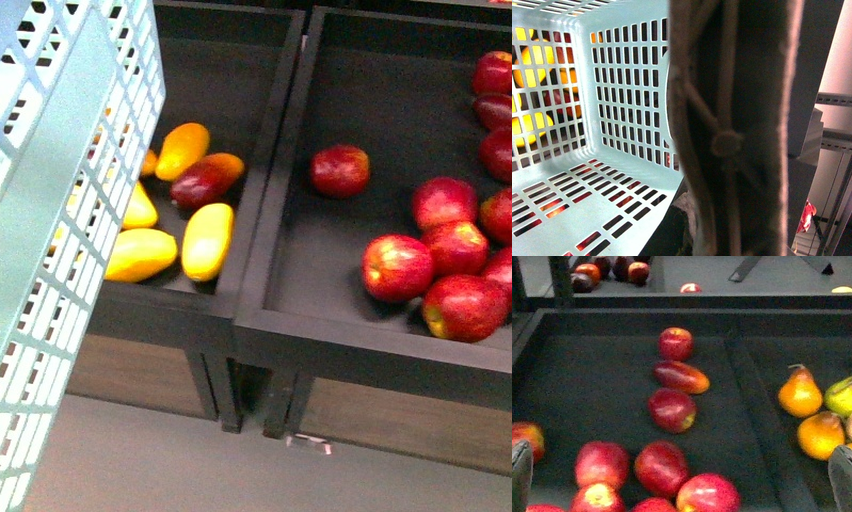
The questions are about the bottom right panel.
Please tell me the depth of the spot at (635,429) as seen from the camera. I need it in cm. Just the number.
68.6
Need the farther of the spot at (524,433) and the spot at (588,420) from the camera.
spot at (588,420)
how far is it the spot at (635,429) to the spot at (826,421)
I need it in cm. Just the number.
33.7
The spot at (535,439) is how far from the camera? I need it in cm. Just the number.
59.2
i need the depth for the spot at (733,449)
I need it in cm. Just the number.
65.8
The spot at (797,391) — depth? I need it in cm. Just the number.
71.9
does the camera sit more than 30 centimeters from the spot at (826,421)
Answer yes or no.
yes
Now find how far the spot at (588,420) is from the spot at (535,439). I need it in cm. Just the number.
12.7
